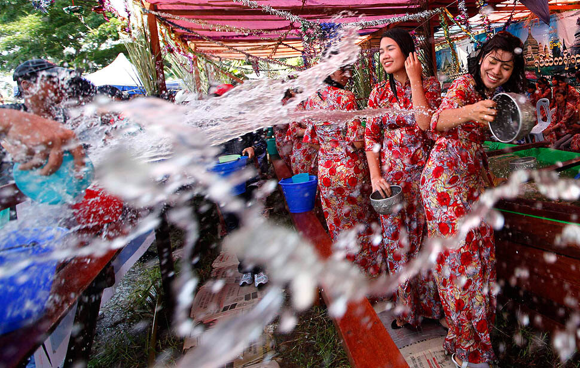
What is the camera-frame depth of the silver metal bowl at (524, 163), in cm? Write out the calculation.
Edges: (508, 164), (537, 162)
Actual span across the view ≈ 19.3 cm
Span in pixels = √((537 - 508)² + (164 - 162)²) = 29 px
Focal length ≈ 330 px
Distance from the camera = focal length · actual span / span in pixels = 330 · 19.3 / 29 = 219.6 cm
